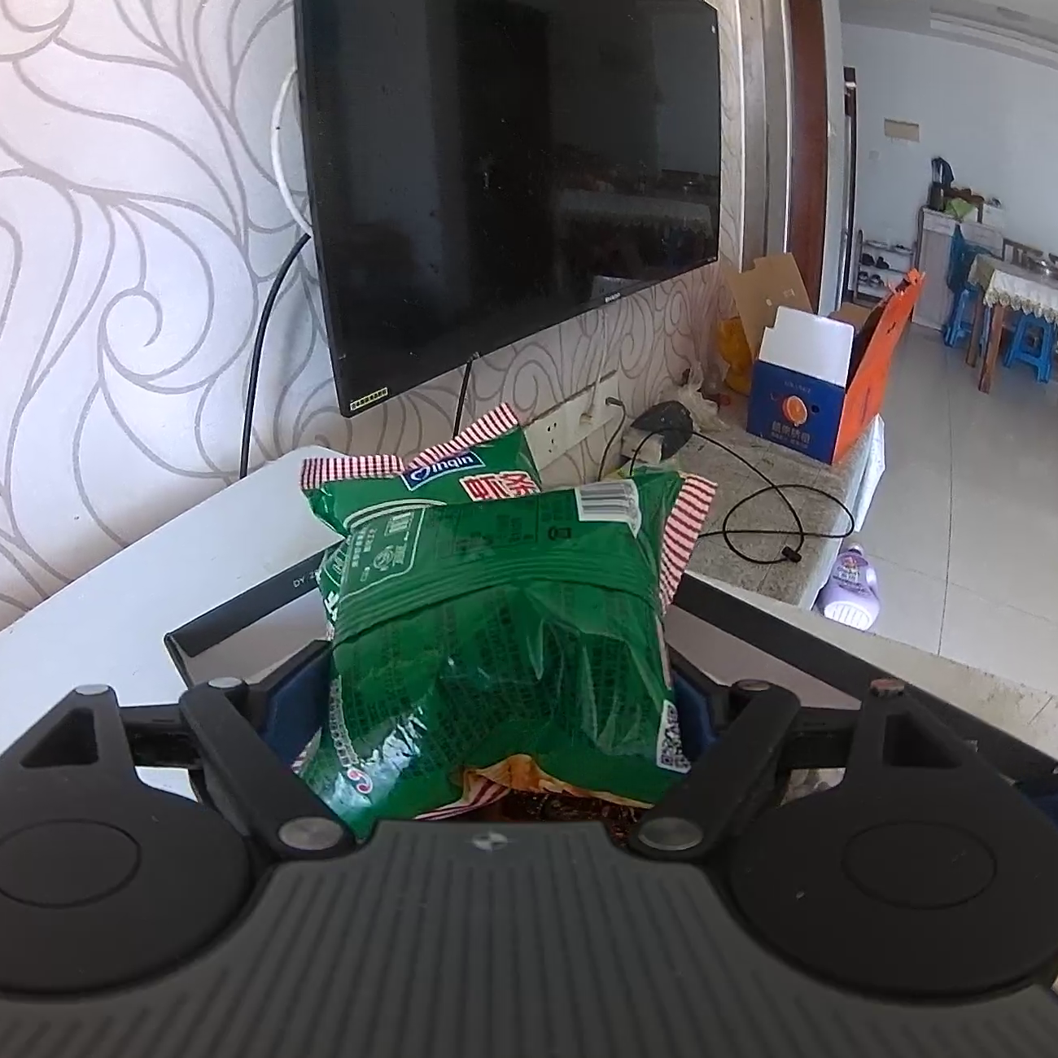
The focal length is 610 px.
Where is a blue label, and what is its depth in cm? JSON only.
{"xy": [464, 461], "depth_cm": 24.0}
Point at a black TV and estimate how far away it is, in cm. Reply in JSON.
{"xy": [509, 167], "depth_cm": 55.5}
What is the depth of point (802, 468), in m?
1.092
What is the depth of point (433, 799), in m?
0.114
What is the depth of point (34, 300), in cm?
32.8
